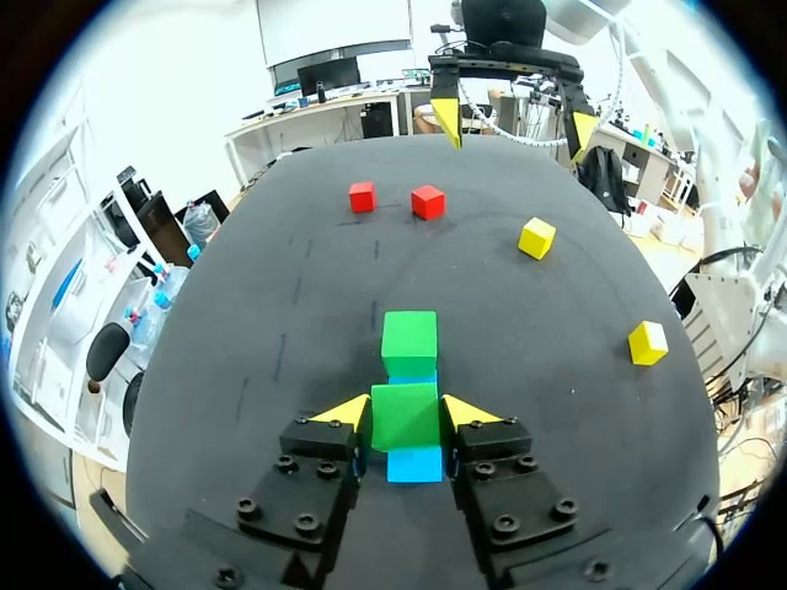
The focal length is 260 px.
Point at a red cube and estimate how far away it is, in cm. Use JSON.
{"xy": [427, 199], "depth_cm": 28.9}
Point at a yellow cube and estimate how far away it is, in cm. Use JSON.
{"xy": [536, 239], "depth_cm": 24.5}
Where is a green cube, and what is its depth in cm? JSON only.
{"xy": [406, 411], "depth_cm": 10.5}
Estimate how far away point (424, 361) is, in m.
0.139
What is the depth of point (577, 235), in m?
0.286
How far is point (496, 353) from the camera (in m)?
0.197
